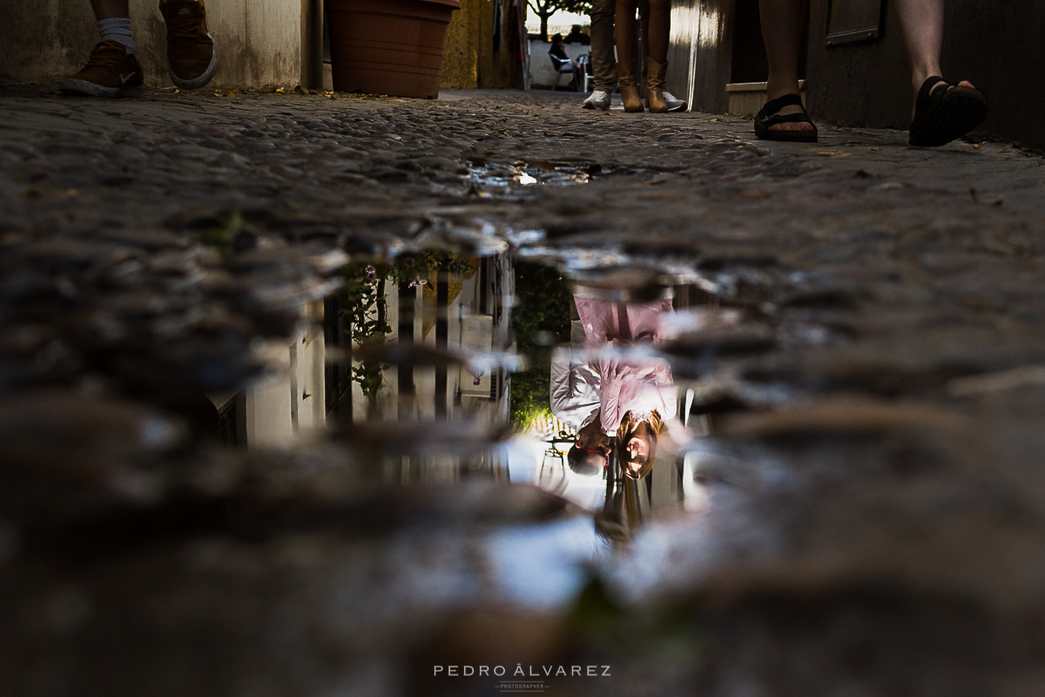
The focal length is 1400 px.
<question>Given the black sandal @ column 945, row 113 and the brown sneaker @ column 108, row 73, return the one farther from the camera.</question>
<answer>brown sneaker</answer>
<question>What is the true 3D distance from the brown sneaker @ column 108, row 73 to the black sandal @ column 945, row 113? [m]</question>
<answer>2.31</answer>
